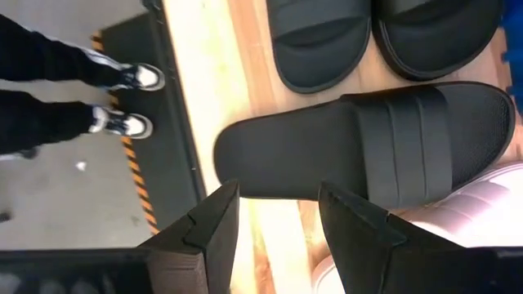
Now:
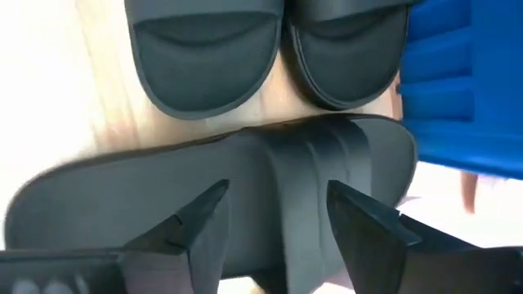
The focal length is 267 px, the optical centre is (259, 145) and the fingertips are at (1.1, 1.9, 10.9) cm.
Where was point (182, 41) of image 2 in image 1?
[304, 44]
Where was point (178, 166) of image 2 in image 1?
[299, 122]
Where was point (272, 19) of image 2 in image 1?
[364, 18]
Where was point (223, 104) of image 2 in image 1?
[327, 82]
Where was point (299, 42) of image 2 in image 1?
[386, 31]
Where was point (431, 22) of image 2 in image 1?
out of view
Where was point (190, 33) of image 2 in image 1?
[307, 38]
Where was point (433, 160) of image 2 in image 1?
out of view
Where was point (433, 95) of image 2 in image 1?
out of view
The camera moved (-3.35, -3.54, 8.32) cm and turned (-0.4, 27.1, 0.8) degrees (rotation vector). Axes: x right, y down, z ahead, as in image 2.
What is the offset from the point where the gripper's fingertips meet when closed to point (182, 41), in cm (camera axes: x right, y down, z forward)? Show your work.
Same point in image 1: (304, 44)
Lens distortion: small
With the camera's turn undone = (304, 44) rotated by (0.4, -27.1, -0.8) degrees = (173, 38)
Shift in x = 173 - 182 = -9 px, too small to triangulate
Depth by eye ≈ 14.7 cm
Right of the camera = (x - centre x) × depth / focal length = (182 - 259) × 14.7 / 267 = -4.2 cm
Down from the camera = (y - centre y) × depth / focal length = (41 - 145) × 14.7 / 267 = -5.7 cm
From the fingertips = (right, down, depth) - fingertips = (-4.2, -5.7, 14.7) - (1.1, 1.9, 10.9) = (-5.3, -7.6, 3.8) cm
Between the fingers? no
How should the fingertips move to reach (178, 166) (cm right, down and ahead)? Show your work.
Same point in image 1: (299, 122)
Lens distortion: small
With the camera's turn undone = (299, 122) rotated by (0.4, -27.1, -0.8) degrees = (169, 119)
Shift in y = 119 - 166 = -47 px
Pixels from centre = 119 - 145 = -26 px
Depth = (focal length × move down - pixels from centre × move ahead) / shift = (267 × (-3.54) - (-26) × 8.32) / (-47) = (-945.18 - (-216.32)) / (-47) = -728.86 / (-47) = 15.5 cm
Right of the camera = (x - centre x) × depth / focal length = (178 - 259) × 15.5 / 267 = -4.7 cm
Down from the camera = (y - centre y) × depth / focal length = (166 - 145) × 15.5 / 267 = 1.2 cm
From the fingertips = (right, down, depth) - fingertips = (-4.7, 1.2, 15.5) - (1.1, 1.9, 10.9) = (-5.8, -0.7, 4.6) cm
Between the fingers? no
